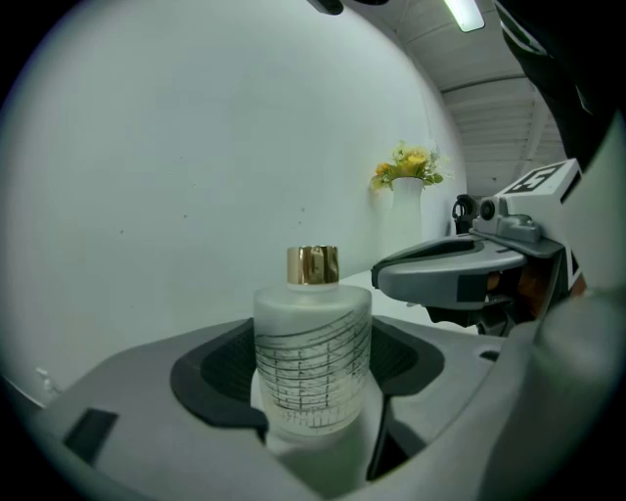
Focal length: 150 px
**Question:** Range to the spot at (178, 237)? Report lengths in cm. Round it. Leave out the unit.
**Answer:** 18

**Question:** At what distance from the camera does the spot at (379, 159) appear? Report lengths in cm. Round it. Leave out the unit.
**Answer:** 37

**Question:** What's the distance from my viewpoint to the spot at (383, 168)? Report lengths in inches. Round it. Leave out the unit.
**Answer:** 12

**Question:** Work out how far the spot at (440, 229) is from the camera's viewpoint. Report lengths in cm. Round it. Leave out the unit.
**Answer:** 75

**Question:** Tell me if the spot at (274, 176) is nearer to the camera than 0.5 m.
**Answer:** yep

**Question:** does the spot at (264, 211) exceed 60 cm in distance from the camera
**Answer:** nope

